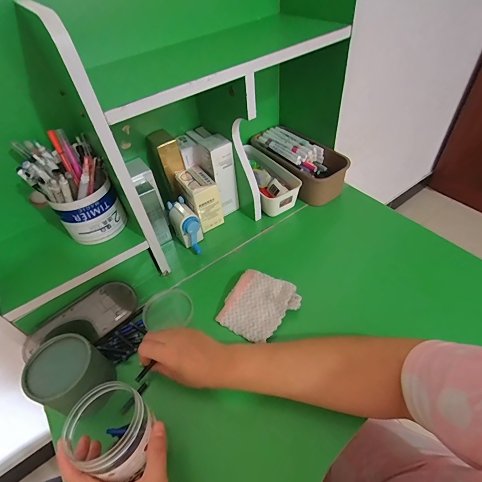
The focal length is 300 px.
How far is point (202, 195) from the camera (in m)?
0.600
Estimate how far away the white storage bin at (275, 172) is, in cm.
68.3
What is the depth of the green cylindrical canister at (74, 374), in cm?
41.3
